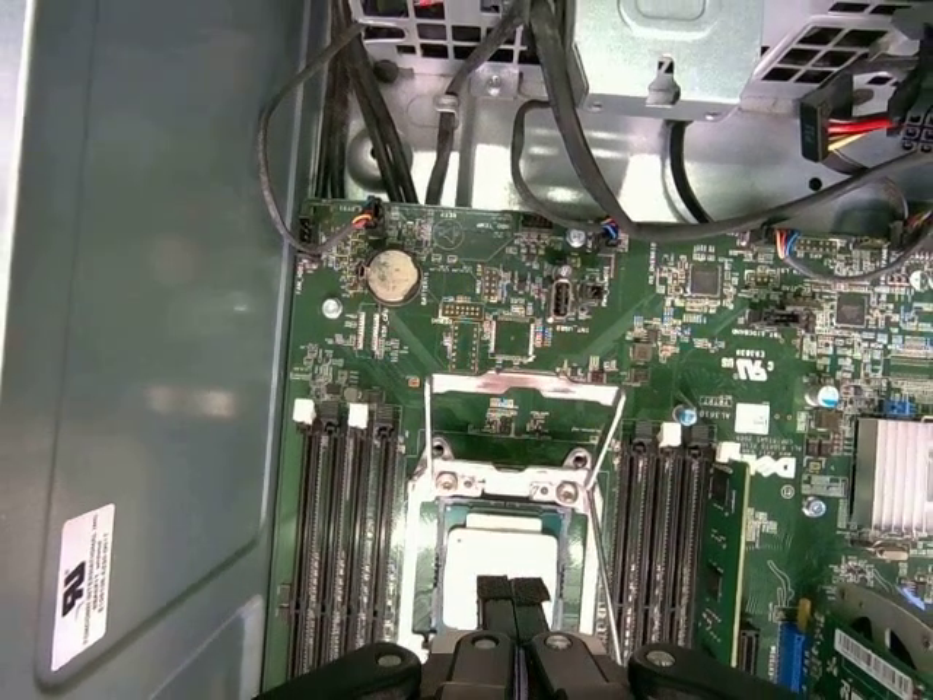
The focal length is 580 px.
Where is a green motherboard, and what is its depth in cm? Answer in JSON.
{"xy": [734, 538], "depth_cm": 19.7}
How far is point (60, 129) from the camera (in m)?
0.10
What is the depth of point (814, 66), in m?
0.22
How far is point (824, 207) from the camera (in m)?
0.24
